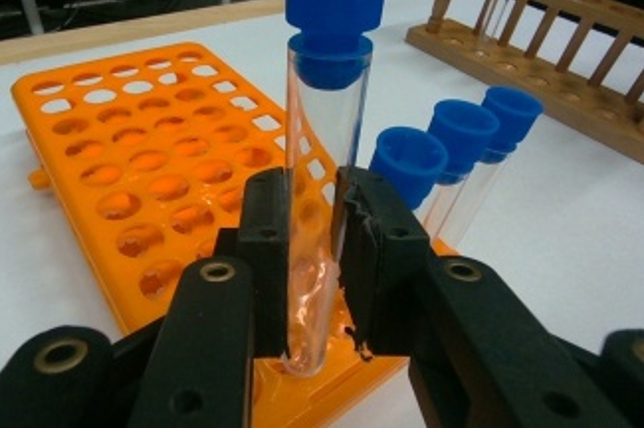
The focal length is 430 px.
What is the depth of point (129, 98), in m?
0.24
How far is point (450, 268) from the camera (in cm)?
7.2
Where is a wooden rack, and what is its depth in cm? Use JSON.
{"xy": [637, 127], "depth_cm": 32.5}
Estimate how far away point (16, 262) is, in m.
0.21
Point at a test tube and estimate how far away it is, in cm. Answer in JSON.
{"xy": [514, 106], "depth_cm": 12.2}
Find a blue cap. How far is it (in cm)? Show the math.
Location: (409, 161)
Endpoints: (378, 145), (435, 180)
Apparent size = sqrt((435 - 378)^2 + (180 - 145)^2) = 67 px
Actual size: about 1.4 cm
Distance from the camera = focal length * actual size / apparent size = 430 * 1.4 / 67 = 9.0 cm
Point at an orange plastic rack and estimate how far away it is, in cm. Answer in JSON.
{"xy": [155, 129], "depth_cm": 22.3}
